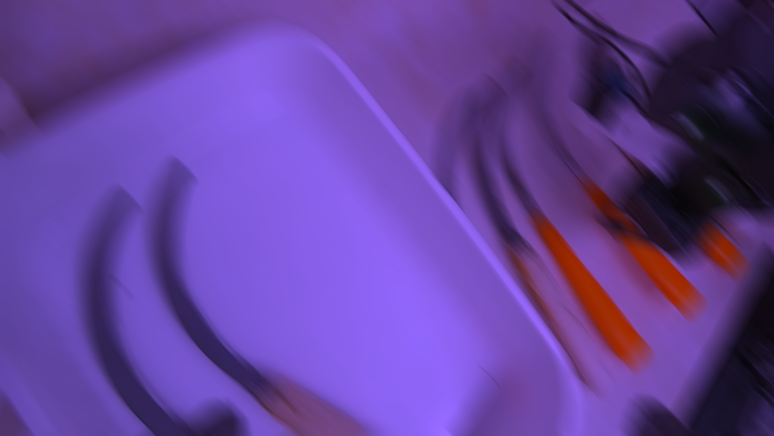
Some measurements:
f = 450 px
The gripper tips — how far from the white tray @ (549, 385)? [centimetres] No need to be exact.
About 26 centimeters.
